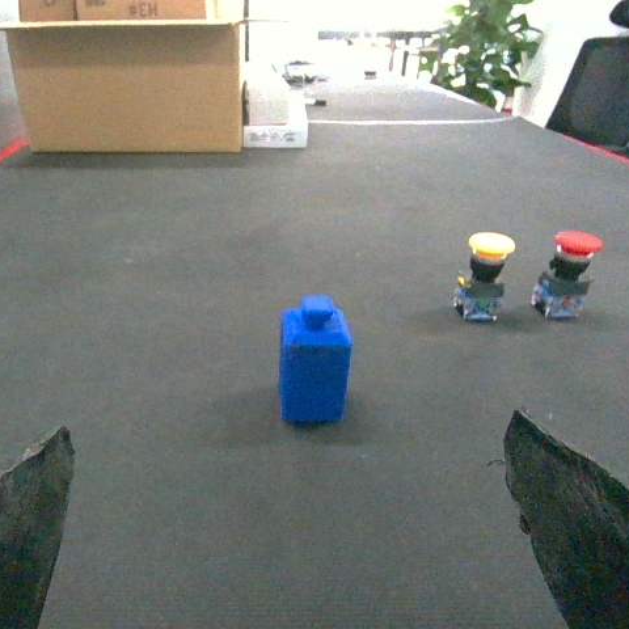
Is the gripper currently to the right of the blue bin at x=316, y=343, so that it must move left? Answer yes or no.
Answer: no
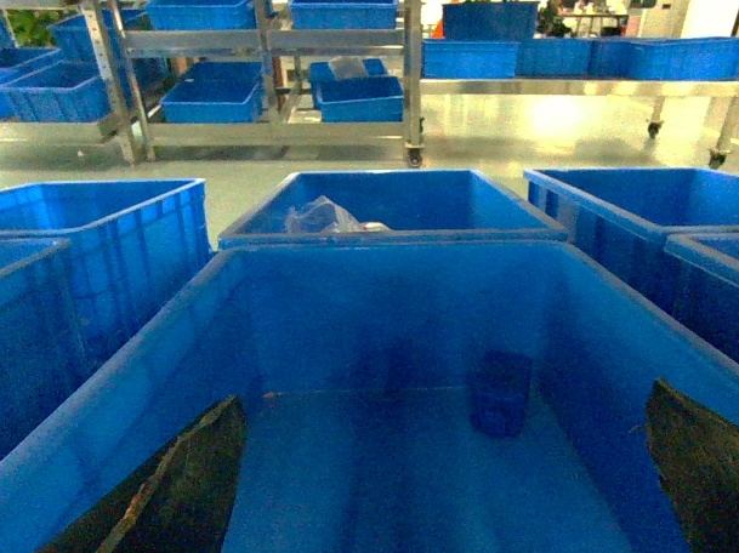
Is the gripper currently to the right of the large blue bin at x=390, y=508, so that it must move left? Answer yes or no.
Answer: yes
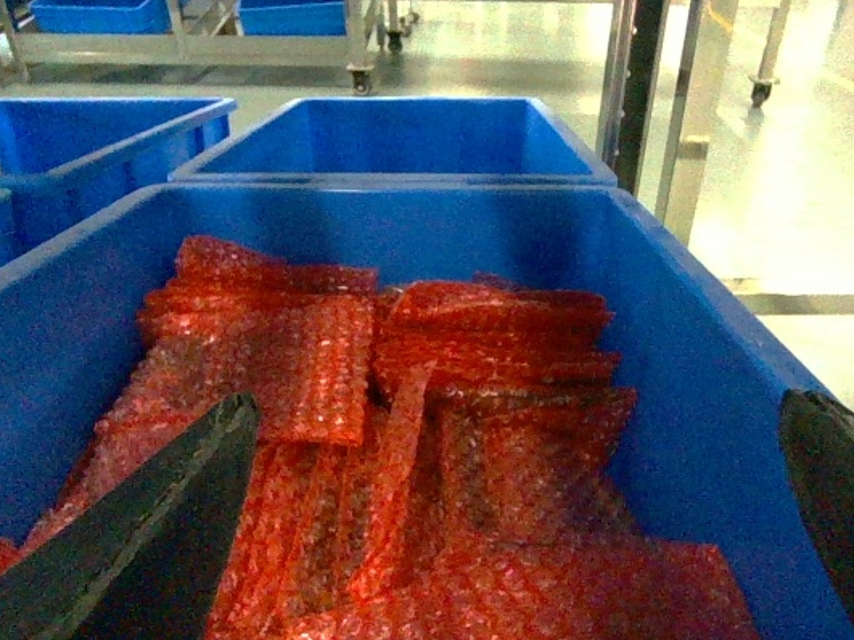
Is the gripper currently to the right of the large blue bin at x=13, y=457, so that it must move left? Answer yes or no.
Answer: yes
